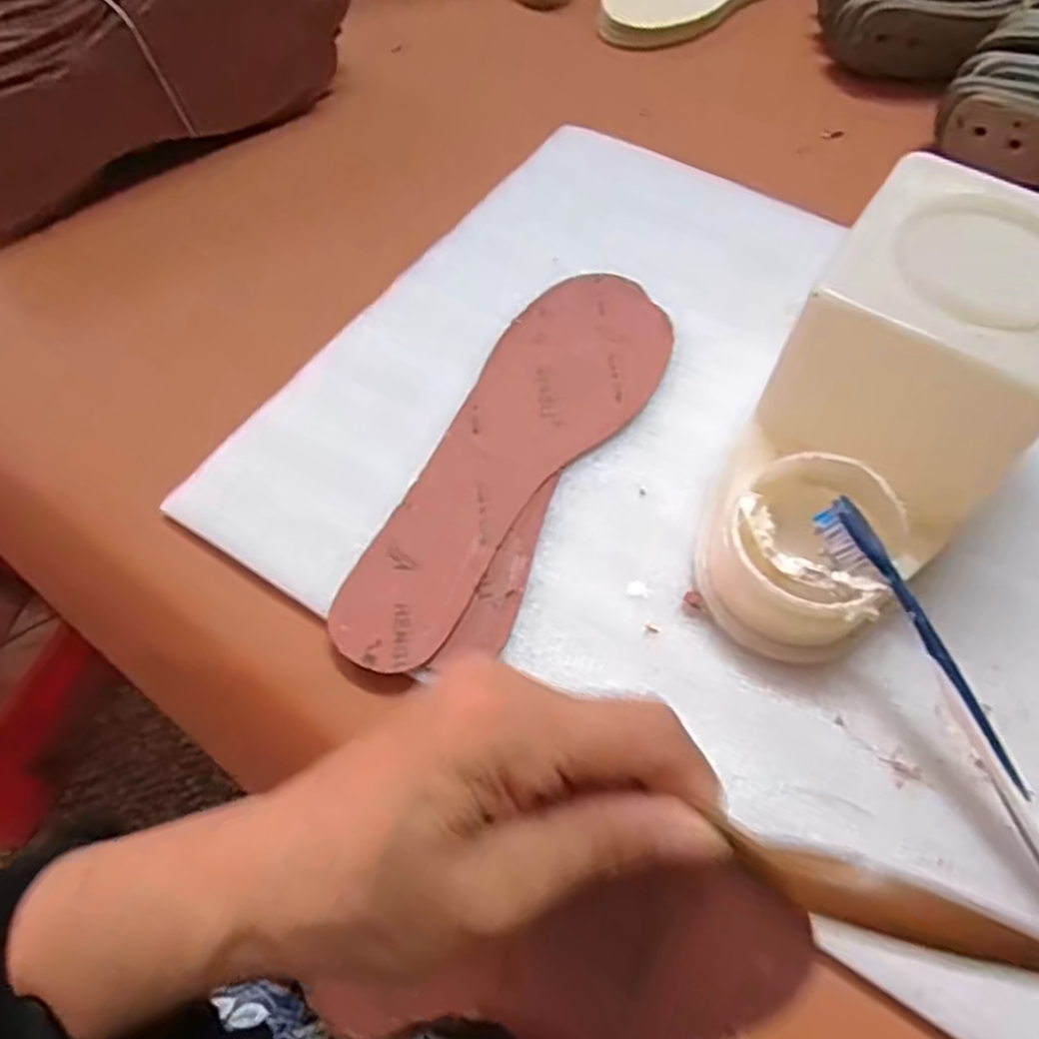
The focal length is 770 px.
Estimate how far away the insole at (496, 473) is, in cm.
37.9
